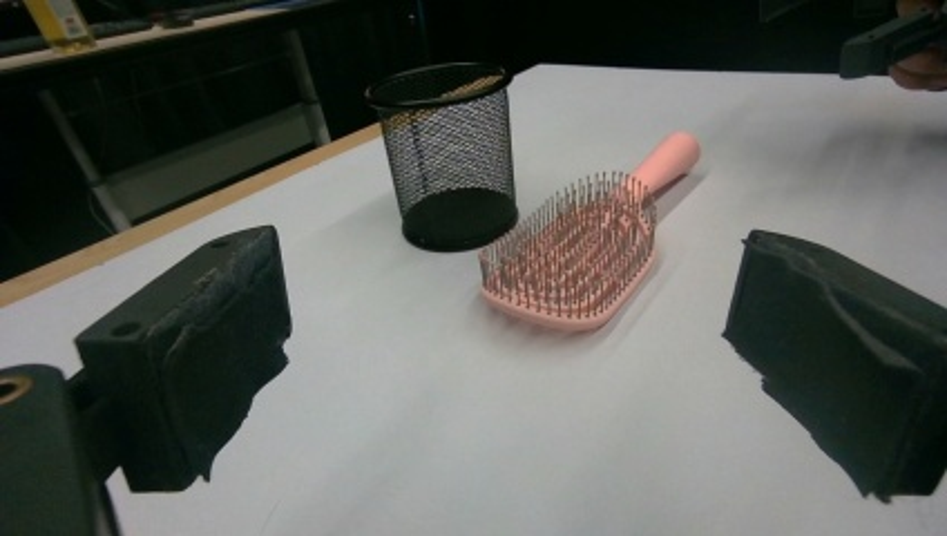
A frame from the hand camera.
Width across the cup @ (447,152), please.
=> Around 0.075 meters.
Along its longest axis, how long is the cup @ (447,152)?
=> Around 0.127 meters.
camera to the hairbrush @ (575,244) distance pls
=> Around 0.273 meters.
